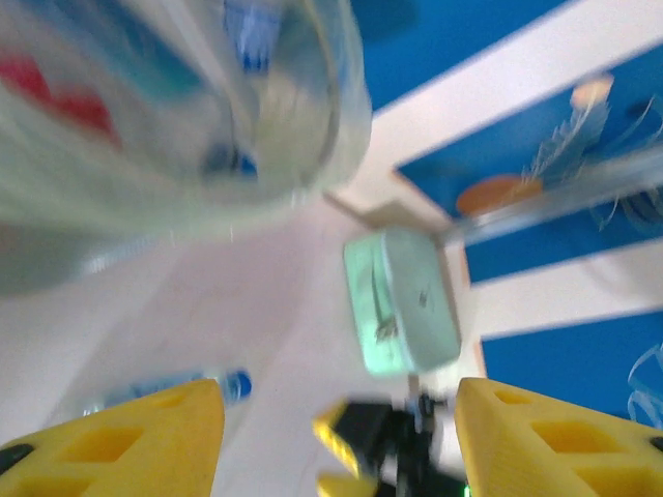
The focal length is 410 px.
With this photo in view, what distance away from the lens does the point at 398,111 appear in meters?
0.59

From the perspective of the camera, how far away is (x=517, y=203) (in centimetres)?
81.9

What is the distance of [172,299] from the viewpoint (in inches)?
17.84

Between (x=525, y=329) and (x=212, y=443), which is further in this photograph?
(x=525, y=329)

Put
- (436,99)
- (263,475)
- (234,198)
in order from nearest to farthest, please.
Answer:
(234,198), (263,475), (436,99)

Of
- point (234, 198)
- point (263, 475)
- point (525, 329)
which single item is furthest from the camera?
point (525, 329)

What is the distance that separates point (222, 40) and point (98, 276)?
27.0 cm

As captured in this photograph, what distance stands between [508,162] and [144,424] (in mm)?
739

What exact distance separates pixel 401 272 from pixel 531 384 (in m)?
0.31

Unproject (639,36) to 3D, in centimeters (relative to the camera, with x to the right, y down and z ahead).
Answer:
(37.3, -25.6, 48.9)

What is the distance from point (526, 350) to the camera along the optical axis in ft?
2.46

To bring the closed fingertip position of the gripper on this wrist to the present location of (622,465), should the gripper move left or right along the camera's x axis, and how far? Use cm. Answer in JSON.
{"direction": "right", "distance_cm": 4.0}

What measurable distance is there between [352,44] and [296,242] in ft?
1.30

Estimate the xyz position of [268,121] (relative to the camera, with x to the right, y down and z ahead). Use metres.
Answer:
(-0.043, -0.087, 0.279)

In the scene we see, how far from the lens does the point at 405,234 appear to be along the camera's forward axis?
0.77 m

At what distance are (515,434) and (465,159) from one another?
27.08 inches

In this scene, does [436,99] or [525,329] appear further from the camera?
[525,329]

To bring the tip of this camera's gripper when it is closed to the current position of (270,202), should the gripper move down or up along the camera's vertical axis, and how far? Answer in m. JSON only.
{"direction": "up", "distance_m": 0.057}

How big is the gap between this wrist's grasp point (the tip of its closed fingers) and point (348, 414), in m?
0.26

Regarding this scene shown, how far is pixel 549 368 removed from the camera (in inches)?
28.14

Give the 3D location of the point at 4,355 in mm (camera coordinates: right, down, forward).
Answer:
(-262, 86, 323)

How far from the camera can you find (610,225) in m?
0.73

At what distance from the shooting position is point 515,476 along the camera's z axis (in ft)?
0.21

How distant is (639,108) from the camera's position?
1.946 ft

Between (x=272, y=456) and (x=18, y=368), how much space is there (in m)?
0.29

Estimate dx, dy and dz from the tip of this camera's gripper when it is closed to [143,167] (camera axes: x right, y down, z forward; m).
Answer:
(-0.071, -0.065, 0.056)

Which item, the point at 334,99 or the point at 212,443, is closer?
the point at 212,443
